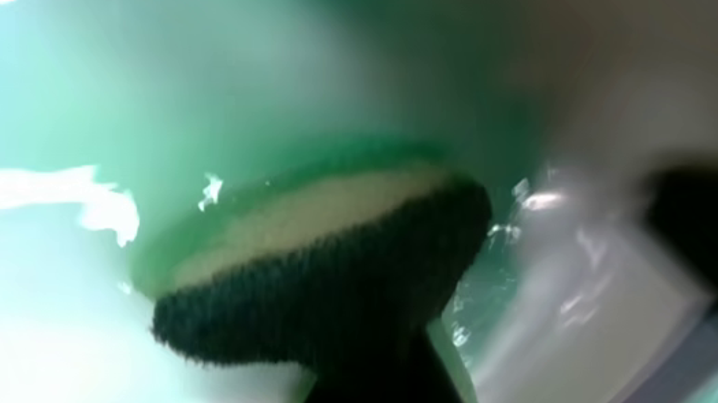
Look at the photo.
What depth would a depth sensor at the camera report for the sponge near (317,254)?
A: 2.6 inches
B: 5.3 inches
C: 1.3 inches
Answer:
A
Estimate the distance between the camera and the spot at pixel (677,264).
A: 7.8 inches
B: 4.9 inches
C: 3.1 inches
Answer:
C
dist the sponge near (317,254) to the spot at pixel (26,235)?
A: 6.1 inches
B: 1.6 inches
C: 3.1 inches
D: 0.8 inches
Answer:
B
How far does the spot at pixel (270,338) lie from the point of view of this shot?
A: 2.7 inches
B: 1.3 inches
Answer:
A
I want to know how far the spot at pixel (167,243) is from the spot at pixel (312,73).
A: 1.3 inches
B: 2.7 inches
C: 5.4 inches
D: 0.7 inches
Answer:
A
